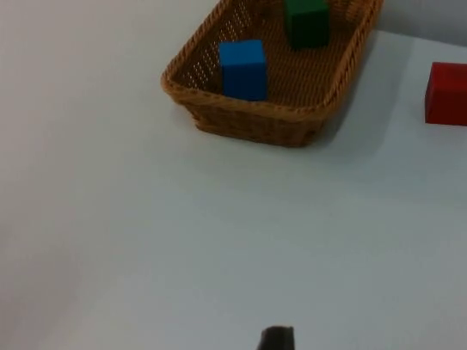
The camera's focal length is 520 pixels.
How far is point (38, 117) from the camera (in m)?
0.630
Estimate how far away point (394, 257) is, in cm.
47.8
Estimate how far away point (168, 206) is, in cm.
52.9
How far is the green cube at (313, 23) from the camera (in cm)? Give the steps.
Physical size: about 5.4 cm
Edge pixels: (286, 25), (329, 23)
Size in pixels = sqrt((329 - 286)^2 + (25 - 23)^2) = 43 px
Depth = focal length * physical size / size in pixels = 520 * 5.4 / 43 = 65.3 cm
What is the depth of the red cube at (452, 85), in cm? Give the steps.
Physical size: about 6.5 cm
Edge pixels: (451, 124), (454, 64)
Size in pixels = sqrt((454 - 451)^2 + (124 - 64)^2) = 60 px
Depth = focal length * physical size / size in pixels = 520 * 6.5 / 60 = 56.3 cm
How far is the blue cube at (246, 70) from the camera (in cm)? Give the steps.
Physical size: about 4.9 cm
Edge pixels: (222, 73), (266, 69)
Size in pixels = sqrt((266 - 222)^2 + (73 - 69)^2) = 44 px
Depth = focal length * physical size / size in pixels = 520 * 4.9 / 44 = 57.9 cm
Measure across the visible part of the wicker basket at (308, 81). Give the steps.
Physical size: about 20.4 cm
Edge pixels: (163, 73), (353, 73)
Size in pixels = 353 - 163 = 190 px
